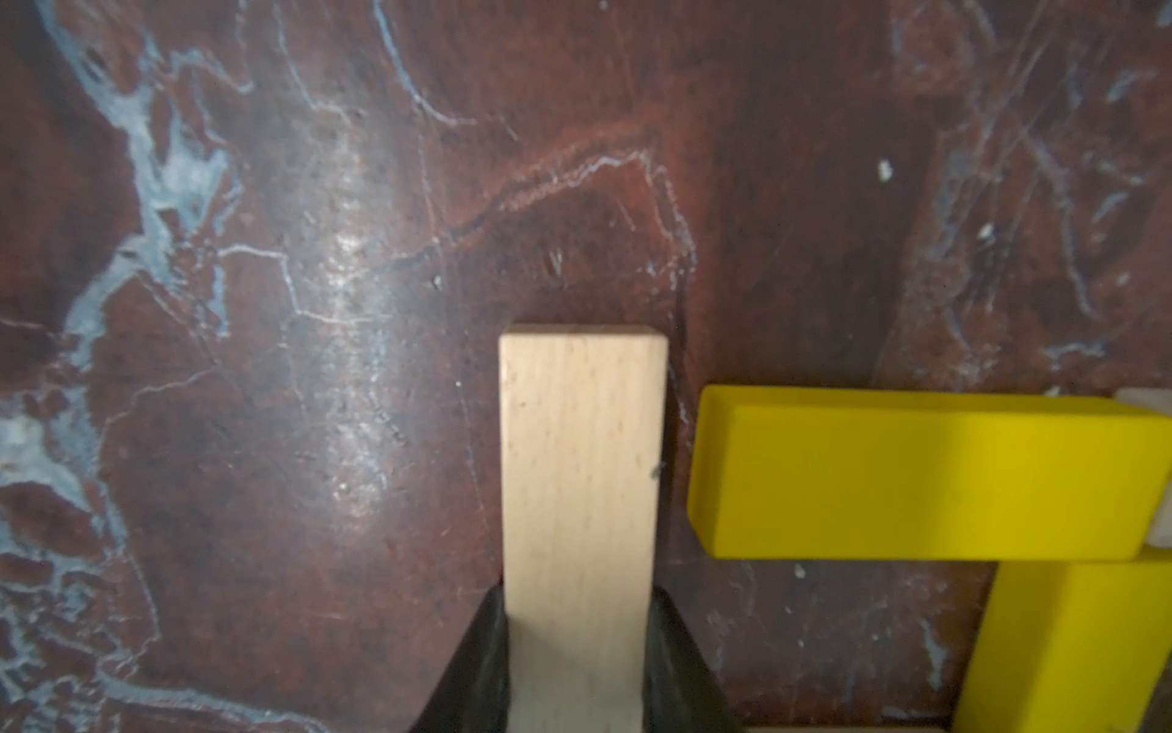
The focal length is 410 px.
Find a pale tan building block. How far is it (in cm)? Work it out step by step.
Location: (582, 470)
Opposite edges: (502, 529), (655, 529)
Apparent size = 655 - 502 = 153 px
Real size ≈ 2.9 cm
Distance = focal length · real size / apparent size = 410 · 2.9 / 153 = 7.8 cm
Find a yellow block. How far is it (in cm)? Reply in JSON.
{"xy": [920, 470], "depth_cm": 7.9}
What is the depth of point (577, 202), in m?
0.08
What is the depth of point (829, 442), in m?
0.08
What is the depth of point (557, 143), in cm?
7.6
